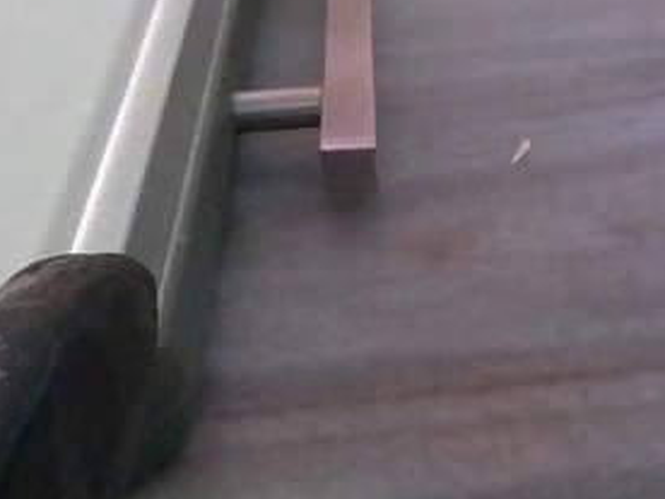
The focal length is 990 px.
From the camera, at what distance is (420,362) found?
16.8 centimetres

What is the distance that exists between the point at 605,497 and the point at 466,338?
0.039m

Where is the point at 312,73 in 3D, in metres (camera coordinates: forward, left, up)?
(0.235, 0.005, 0.042)

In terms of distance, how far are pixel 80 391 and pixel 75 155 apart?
0.117m

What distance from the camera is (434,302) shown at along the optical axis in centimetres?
17.9

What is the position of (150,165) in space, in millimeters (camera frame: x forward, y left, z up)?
(182, 33, 16)

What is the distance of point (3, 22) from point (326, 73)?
0.081 meters

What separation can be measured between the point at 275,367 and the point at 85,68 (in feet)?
0.285

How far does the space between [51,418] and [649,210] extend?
0.151 metres

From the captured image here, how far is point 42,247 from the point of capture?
0.549ft

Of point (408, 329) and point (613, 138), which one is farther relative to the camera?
point (613, 138)

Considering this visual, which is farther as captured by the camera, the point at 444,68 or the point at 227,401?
the point at 444,68

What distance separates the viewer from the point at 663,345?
0.167 meters

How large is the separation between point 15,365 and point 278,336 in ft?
0.336

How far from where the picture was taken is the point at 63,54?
0.722ft

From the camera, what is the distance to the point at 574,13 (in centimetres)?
26.2

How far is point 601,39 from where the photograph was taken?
25.0 cm

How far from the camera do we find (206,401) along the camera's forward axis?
164 millimetres

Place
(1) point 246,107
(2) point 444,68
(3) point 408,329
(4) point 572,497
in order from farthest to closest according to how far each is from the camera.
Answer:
(2) point 444,68 > (1) point 246,107 > (3) point 408,329 > (4) point 572,497

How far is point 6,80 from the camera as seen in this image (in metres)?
0.213

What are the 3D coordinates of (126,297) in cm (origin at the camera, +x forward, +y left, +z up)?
(9.4, 2.0, -0.5)

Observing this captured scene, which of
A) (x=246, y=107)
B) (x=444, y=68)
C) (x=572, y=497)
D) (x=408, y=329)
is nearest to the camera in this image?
(x=572, y=497)

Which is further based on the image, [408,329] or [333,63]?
[333,63]
